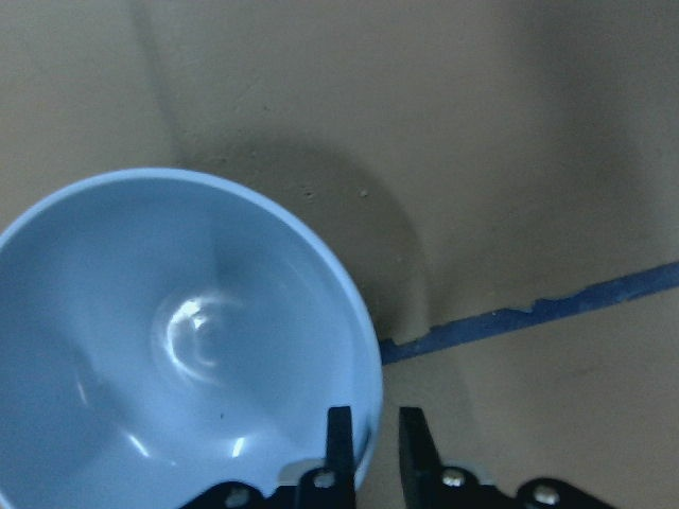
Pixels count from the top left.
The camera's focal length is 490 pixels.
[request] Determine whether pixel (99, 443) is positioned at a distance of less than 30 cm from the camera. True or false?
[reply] true
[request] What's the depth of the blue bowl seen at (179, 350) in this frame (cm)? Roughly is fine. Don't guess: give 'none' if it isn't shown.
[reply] 20 cm
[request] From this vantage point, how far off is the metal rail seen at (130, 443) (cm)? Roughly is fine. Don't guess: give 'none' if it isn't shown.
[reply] none
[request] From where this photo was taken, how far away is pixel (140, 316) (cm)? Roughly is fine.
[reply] 19 cm
